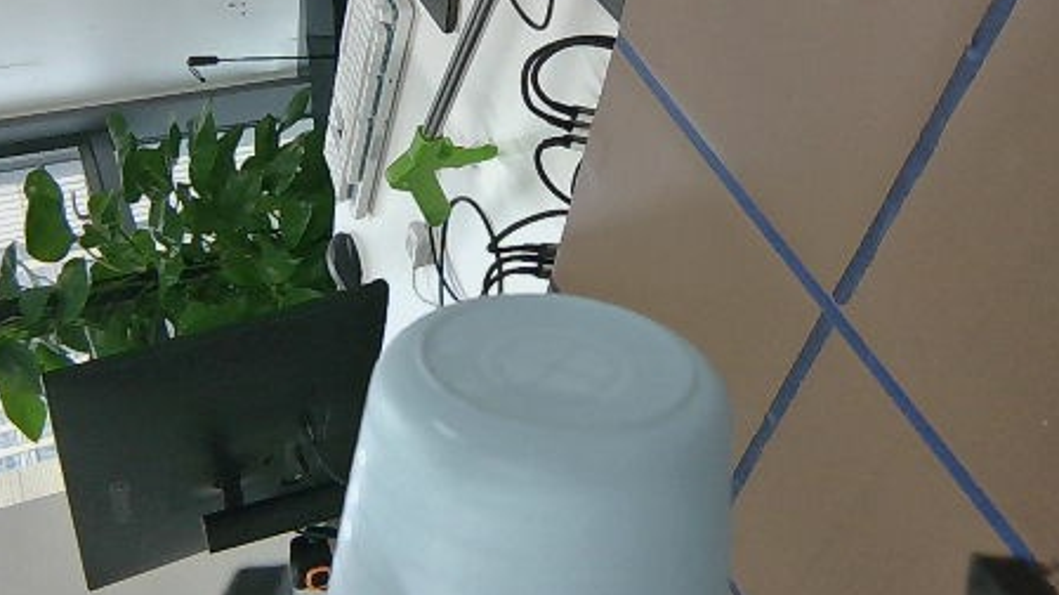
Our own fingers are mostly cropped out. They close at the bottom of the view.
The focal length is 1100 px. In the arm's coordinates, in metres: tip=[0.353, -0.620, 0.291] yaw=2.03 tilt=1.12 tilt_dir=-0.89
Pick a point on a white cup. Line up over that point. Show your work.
White cup: at (534, 556)
Where the gripper would land: (623, 584)
Gap right in the picture ≈ 0.001 m
Gap up in the picture ≈ 0.011 m
Picture right, in the arm's axes = (cos(yaw), sin(yaw)) = (cos(2.03), sin(2.03)) = (-0.443, 0.896)
Picture up, in the arm's axes = (-sin(yaw), cos(yaw)) = (-0.896, -0.443)
Move = gap right × picture right + gap up × picture up = 0.001 × (-0.443, 0.896) + 0.011 × (-0.896, -0.443) = (-0.010, -0.004) m
Target = tip + move = (0.353, -0.620) + (-0.010, -0.004) = (0.343, -0.624) m
Length of the move = √((-0.010)² + (-0.004)²) = 0.011 m
Lined up to begin with (within 0.02 m)? 0.011 < 0.02, so yes
